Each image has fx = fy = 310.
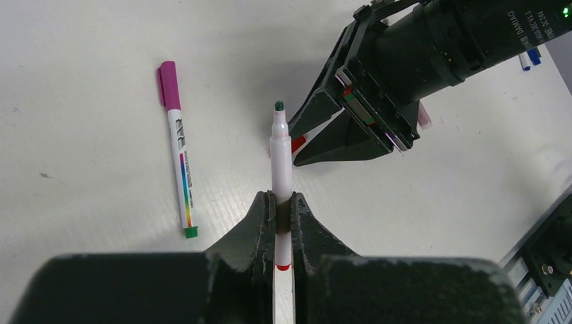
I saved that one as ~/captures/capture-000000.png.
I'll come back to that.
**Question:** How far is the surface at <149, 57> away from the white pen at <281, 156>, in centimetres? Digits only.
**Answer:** 18.1

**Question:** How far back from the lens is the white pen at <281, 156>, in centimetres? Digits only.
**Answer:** 12.9

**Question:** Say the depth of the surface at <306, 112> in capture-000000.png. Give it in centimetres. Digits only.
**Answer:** 22.4

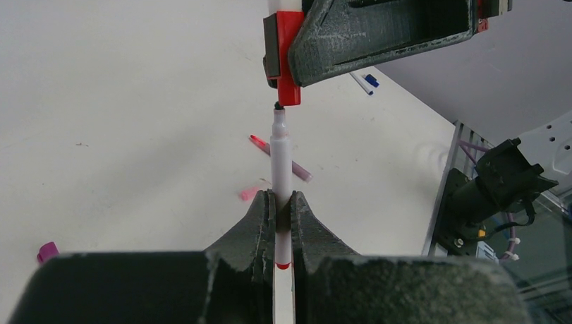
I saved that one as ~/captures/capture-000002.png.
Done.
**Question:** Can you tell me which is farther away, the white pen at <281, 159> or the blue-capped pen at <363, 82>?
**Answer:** blue-capped pen

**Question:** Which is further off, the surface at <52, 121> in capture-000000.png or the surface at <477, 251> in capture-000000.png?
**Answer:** surface at <477, 251> in capture-000000.png

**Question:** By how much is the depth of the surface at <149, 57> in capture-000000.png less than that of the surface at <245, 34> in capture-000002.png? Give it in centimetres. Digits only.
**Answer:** 35.4

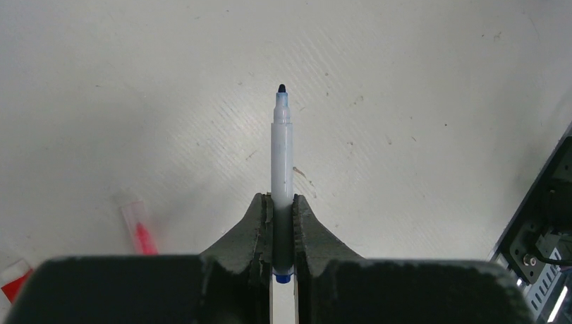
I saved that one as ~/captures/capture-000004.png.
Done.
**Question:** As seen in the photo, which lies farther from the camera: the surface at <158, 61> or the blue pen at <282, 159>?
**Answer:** surface at <158, 61>

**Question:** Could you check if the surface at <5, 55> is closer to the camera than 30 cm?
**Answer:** Yes

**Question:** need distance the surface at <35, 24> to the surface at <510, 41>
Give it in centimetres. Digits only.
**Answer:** 44.8

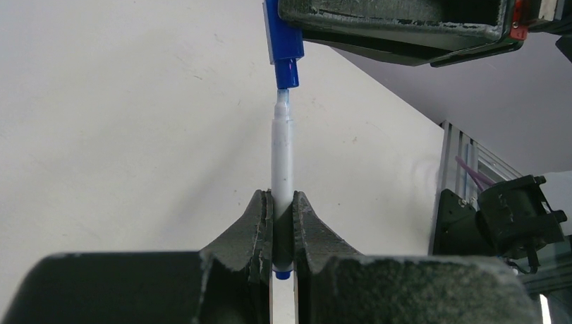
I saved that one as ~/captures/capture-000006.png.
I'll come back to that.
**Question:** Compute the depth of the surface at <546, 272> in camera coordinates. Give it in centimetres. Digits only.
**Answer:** 52.5

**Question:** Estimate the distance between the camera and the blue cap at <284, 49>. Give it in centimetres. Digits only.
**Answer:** 12.2

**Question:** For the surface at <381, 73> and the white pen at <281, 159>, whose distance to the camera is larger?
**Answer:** surface at <381, 73>

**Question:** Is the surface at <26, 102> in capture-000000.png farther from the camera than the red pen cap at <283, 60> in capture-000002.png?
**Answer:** Yes

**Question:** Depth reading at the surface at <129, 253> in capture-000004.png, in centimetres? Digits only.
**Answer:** 20.2

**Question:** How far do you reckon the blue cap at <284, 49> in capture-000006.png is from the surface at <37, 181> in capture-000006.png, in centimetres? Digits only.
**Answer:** 29.2

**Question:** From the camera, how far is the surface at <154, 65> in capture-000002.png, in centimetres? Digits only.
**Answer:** 45.3

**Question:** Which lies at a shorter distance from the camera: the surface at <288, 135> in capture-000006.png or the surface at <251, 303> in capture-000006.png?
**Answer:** surface at <251, 303> in capture-000006.png

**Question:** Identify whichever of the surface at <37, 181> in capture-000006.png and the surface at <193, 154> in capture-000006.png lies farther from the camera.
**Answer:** surface at <193, 154> in capture-000006.png

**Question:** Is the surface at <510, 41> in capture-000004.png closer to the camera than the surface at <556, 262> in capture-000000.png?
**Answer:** Yes

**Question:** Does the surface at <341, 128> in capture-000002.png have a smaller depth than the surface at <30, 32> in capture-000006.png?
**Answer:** No

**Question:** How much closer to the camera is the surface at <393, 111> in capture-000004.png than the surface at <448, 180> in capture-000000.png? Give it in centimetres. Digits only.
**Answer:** 8.3

